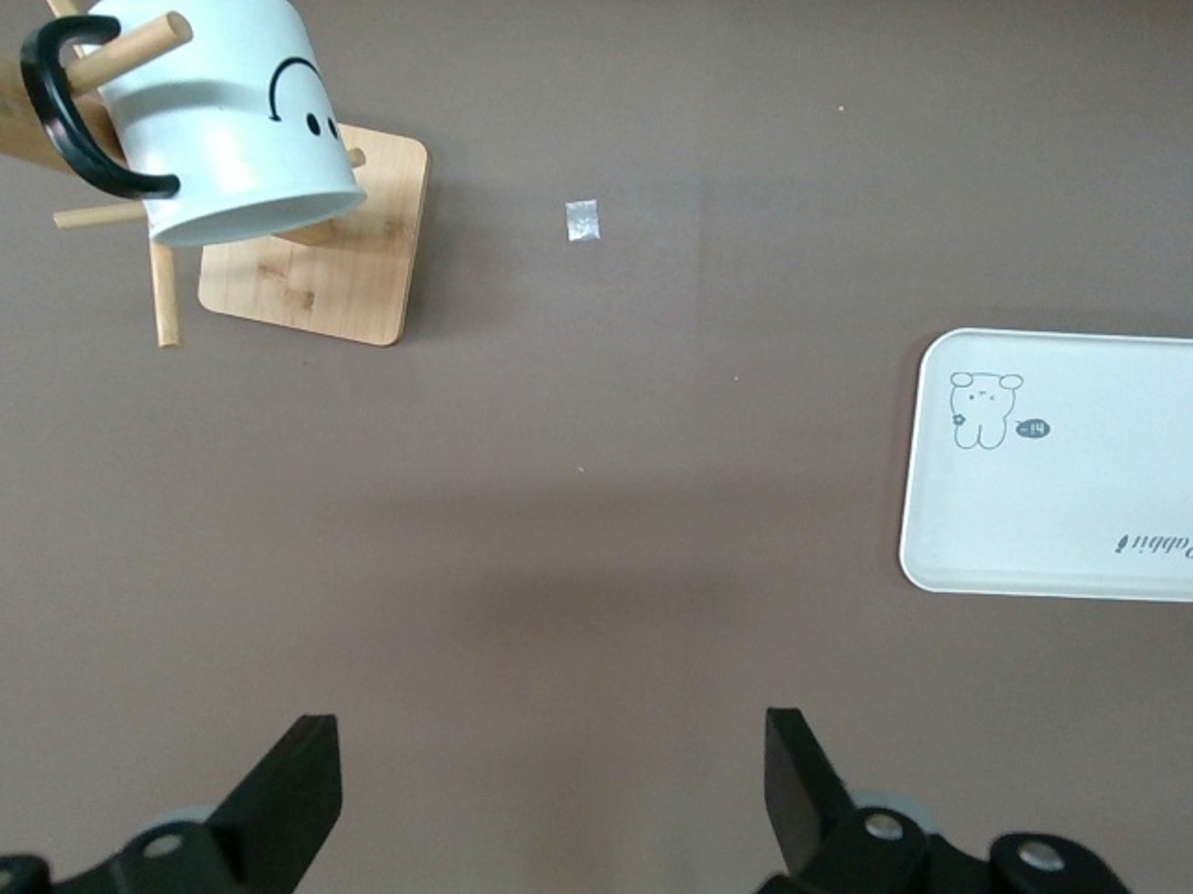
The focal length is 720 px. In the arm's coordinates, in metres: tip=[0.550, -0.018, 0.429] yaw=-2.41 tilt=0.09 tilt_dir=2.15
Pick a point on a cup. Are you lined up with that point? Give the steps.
Cup: pixel (226, 121)
Spot straight below the gripper: (597, 436)
Gap right in the picture ≈ -0.140 m
Gap up in the picture ≈ 0.174 m
Picture right, in the arm's axes = (cos(yaw), sin(yaw)) = (cos(-2.41), sin(-2.41)) = (-0.744, -0.668)
Picture up, in the arm's axes = (-sin(yaw), cos(yaw)) = (0.668, -0.744)
Move = gap right * picture right + gap up * picture up = -0.140 * (-0.744, -0.668) + 0.174 * (0.668, -0.744) = (0.220, -0.036) m
Target = tip + move = (0.550, -0.018) + (0.220, -0.036) = (0.770, -0.054) m
Distance to move = sqrt(0.220^2 + (-0.036)^2) = 0.223 m
Lined up (within 0.02 m)? 0.223 >= 0.02, so no
